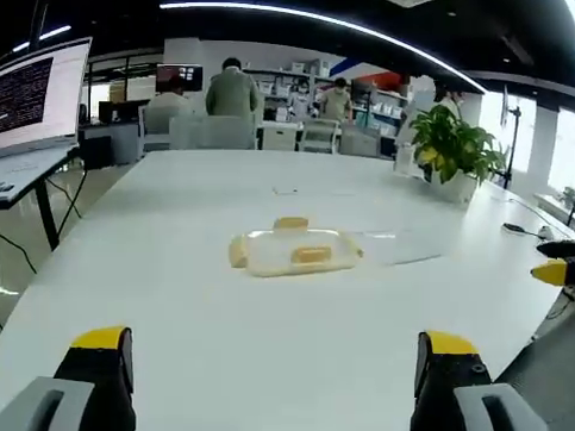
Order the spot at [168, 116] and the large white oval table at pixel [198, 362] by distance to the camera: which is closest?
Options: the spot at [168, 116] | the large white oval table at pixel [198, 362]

the large white oval table at pixel [198, 362]

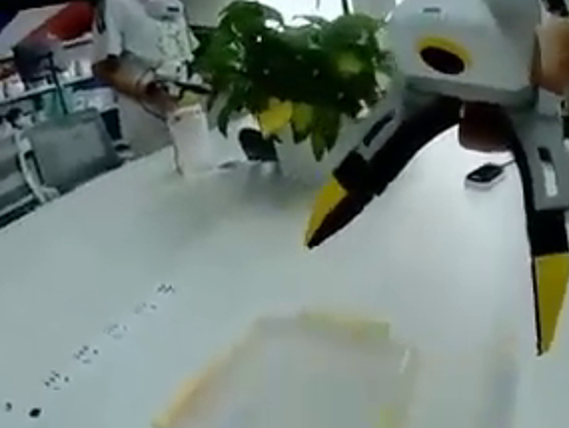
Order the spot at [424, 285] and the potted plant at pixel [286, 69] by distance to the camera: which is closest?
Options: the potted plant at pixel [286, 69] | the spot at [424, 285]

the spot at [424, 285]

